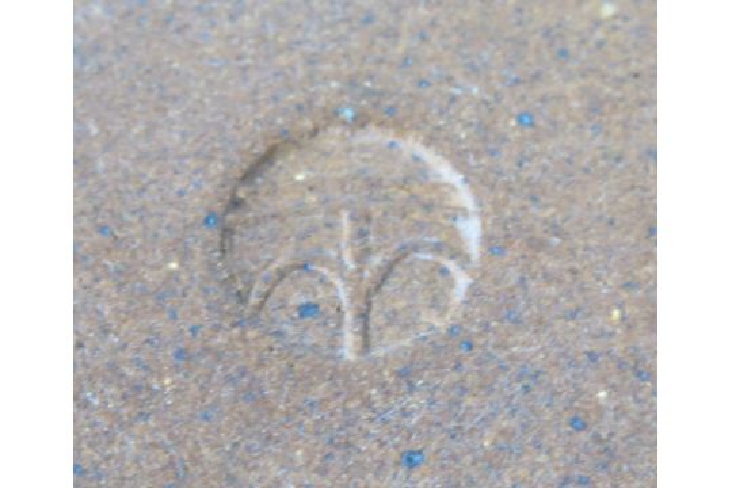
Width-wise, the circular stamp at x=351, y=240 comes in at 12 mm.
